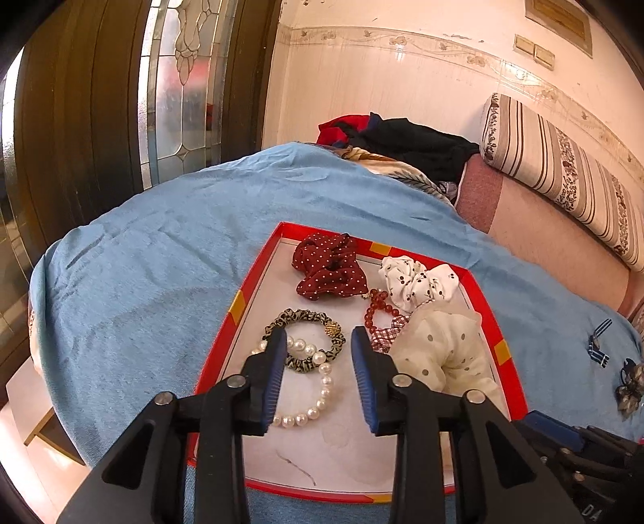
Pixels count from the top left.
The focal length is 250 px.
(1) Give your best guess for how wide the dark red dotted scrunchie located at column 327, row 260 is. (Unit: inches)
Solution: About 2 in across.
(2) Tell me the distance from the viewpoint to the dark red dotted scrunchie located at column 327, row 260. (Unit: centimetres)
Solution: About 24 cm.
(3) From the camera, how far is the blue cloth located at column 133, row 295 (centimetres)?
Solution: 20 cm or so.
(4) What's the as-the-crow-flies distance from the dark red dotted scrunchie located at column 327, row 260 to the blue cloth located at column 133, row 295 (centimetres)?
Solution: I'd say 20 cm.
